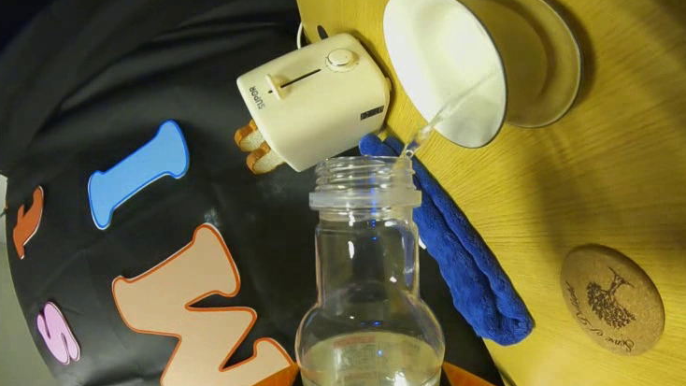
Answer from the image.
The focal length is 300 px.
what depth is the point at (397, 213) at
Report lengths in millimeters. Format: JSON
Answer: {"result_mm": 100}
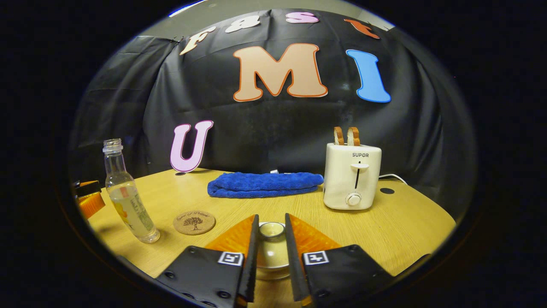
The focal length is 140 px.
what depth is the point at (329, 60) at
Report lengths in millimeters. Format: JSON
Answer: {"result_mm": 413}
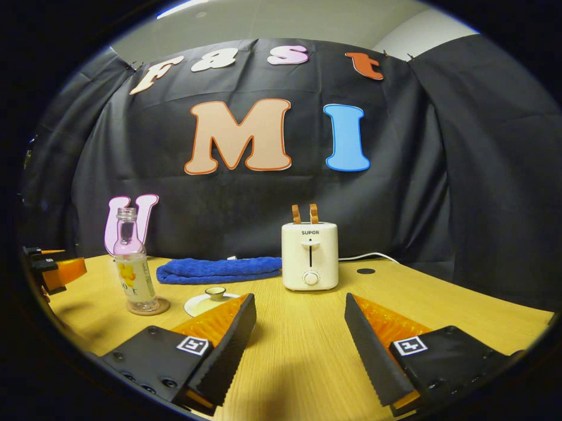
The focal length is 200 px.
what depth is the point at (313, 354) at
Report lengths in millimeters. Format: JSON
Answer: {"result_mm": 171}
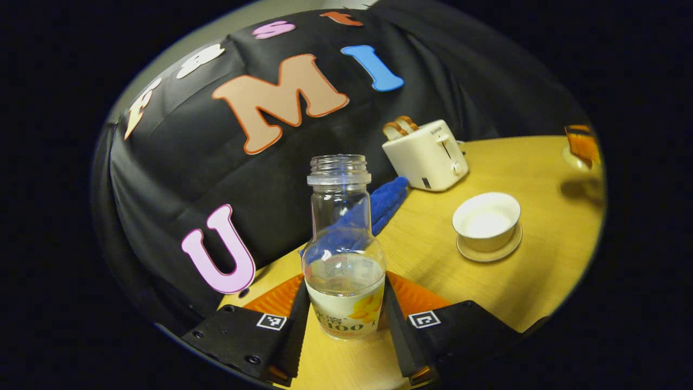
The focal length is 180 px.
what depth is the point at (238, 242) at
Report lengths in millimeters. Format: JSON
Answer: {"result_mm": 427}
